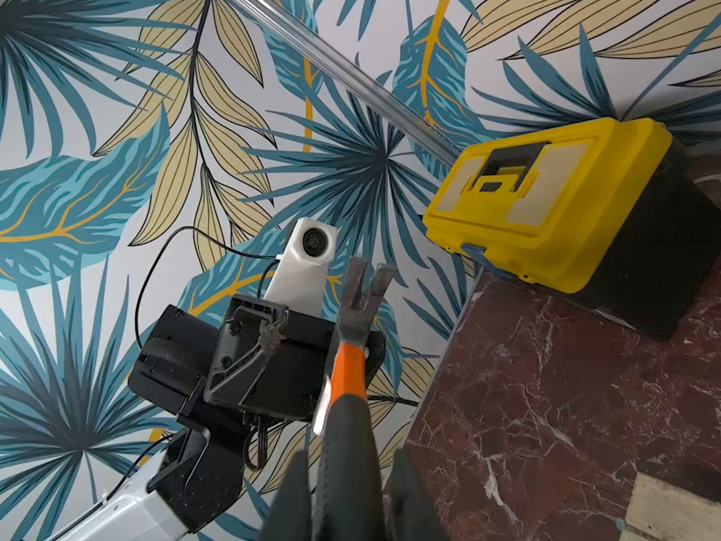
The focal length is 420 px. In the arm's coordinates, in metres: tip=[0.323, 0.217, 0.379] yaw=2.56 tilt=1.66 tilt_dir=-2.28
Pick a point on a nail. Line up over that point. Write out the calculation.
Nail: at (635, 530)
Spot straight below the gripper: below the picture
Offset right in the picture ~ -0.049 m
Offset up in the picture ~ 0.174 m
Picture right, in the arm's axes = (cos(yaw), sin(yaw)) = (cos(2.56), sin(2.56)) = (-0.836, 0.549)
Picture up, in the arm's axes = (-sin(yaw), cos(yaw)) = (-0.549, -0.836)
Move = offset right * picture right + offset up * picture up = -0.049 * (-0.836, 0.549) + 0.174 * (-0.549, -0.836) = (-0.055, -0.172) m
Goal = tip + move = (0.323, 0.217) + (-0.055, -0.172) = (0.268, 0.045) m
Length of the move = sqrt((-0.055)**2 + (-0.172)**2) = 0.181 m
Lined up to begin with (within 0.02 m)? 0.181 >= 0.02, so no
